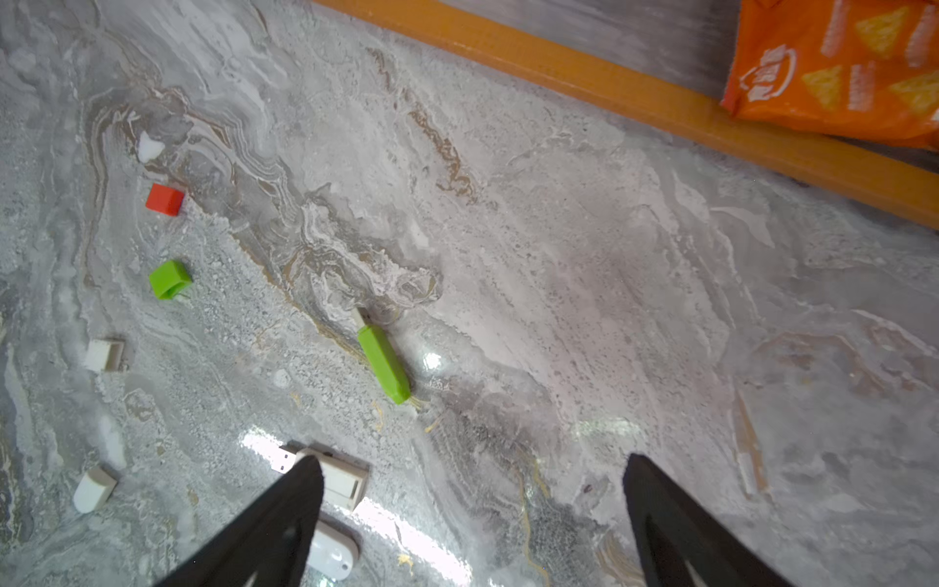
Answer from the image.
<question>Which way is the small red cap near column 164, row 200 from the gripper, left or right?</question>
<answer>left</answer>
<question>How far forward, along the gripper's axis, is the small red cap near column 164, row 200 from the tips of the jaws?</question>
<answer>14.7cm</answer>
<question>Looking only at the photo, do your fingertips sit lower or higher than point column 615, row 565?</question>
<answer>higher</answer>
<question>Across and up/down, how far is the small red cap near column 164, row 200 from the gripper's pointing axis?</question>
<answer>left by 19.8cm and up by 4.0cm</answer>
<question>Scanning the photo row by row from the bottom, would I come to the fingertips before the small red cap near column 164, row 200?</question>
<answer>yes</answer>
